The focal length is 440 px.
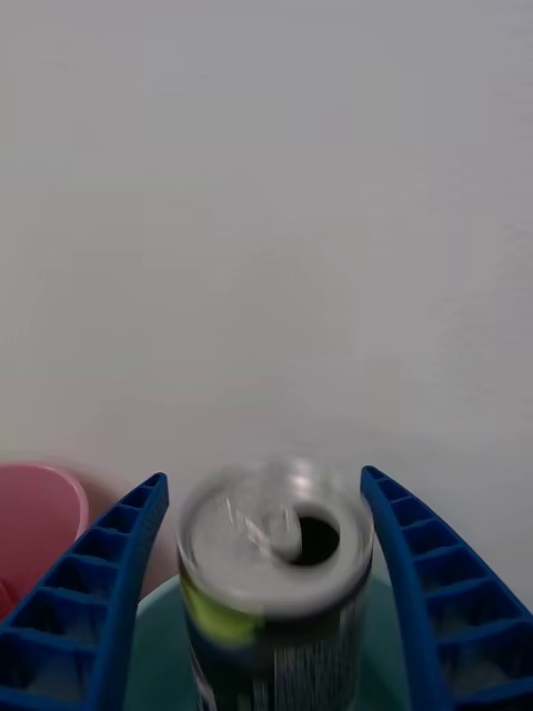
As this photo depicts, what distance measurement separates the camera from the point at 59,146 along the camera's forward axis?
0.648 ft

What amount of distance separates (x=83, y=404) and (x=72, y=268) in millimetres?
89

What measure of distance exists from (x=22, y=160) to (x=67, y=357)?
0.344 feet

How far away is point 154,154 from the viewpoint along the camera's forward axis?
0.609 feet

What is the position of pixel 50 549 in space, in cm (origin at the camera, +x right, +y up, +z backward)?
(-16.4, -14.8, -33.5)

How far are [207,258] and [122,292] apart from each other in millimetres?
51

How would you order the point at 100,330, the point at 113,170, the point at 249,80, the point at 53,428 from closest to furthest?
the point at 249,80, the point at 113,170, the point at 100,330, the point at 53,428

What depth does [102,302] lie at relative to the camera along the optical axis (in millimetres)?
223

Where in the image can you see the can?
(275, 578)

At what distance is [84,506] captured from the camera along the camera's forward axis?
0.272 m

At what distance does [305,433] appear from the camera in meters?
0.211

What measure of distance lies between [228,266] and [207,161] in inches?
1.71

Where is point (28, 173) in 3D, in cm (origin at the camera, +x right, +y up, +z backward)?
(-11.2, 8.9, -20.8)

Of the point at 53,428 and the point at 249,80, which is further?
the point at 53,428

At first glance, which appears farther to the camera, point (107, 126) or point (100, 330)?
point (100, 330)

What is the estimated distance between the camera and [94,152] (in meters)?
0.194

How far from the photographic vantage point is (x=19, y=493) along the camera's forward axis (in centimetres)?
32.0

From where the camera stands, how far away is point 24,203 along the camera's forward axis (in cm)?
21.5
